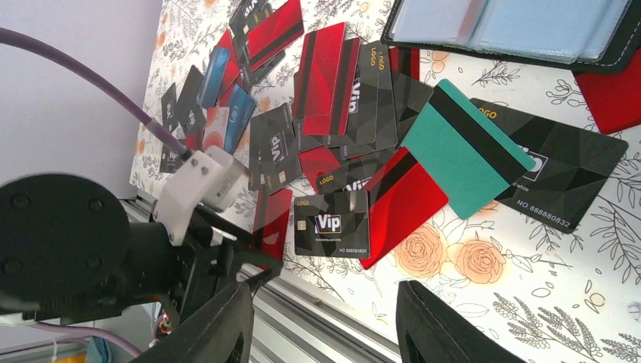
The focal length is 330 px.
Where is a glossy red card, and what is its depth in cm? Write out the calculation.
Position in the image: (323, 43)
Edge pixels: (309, 115), (326, 27)
Size in pixels = √((326 - 309)² + (115 - 27)²) = 90 px
Physical size ≈ 8.6 cm
Distance from the camera = focal length × physical size / size in pixels = 330 × 8.6 / 90 = 31.5 cm
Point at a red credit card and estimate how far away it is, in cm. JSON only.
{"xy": [406, 203], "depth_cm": 23.5}
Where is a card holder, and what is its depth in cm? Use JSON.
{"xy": [621, 43], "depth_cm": 16.1}
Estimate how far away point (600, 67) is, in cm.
16.7
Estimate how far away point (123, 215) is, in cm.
16.1
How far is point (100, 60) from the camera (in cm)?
59.4
